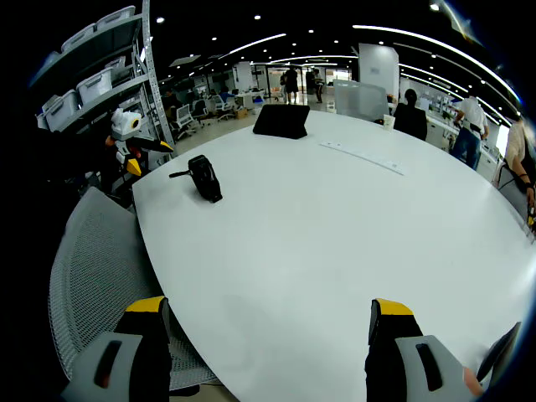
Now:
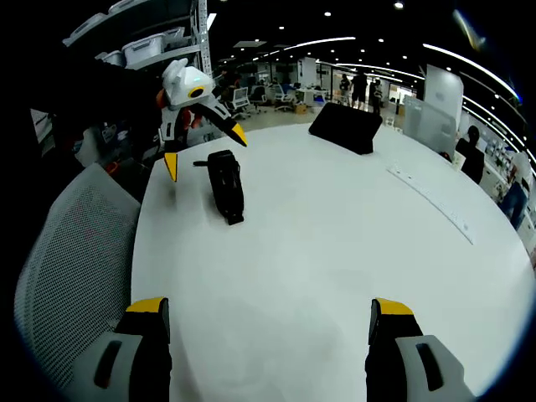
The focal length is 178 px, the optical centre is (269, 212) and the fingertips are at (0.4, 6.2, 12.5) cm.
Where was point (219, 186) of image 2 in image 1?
[201, 179]
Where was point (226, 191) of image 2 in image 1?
[206, 184]
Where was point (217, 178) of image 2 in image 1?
[198, 175]
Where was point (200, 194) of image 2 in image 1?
[185, 193]
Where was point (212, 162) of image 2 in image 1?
[191, 165]
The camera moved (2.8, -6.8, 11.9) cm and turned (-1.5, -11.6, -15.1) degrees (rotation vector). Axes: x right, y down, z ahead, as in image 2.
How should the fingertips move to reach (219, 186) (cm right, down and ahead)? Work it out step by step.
In image 1: (201, 179)
Lens distortion: too large to triangulate
Estimated depth ≈ 25.6 cm
Right of the camera ≈ -7.4 cm
Down from the camera ≈ -3.8 cm
From the fingertips = (right, down, depth) − fingertips = (-7.4, -3.8, 25.6) − (0.4, 6.2, 12.5) = (-7.8, -10.0, 13.1) cm
Is that point where the fingertips would close? no
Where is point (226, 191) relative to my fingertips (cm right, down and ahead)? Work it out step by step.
In image 1: (206, 184)
Lens distortion: too large to triangulate
Estimated depth ≈ 25.9 cm
Right of the camera = (x − centre x) × depth / focal length = (226 − 269) × 25.9 / 178 = -6.3 cm
Down from the camera = (y − centre y) × depth / focal length = (191 − 212) × 25.9 / 178 = -3.1 cm
From the fingertips = (right, down, depth) − fingertips = (-6.3, -3.1, 25.9) − (0.4, 6.2, 12.5) = (-6.7, -9.3, 13.4) cm
Is that point where the fingertips would close? no
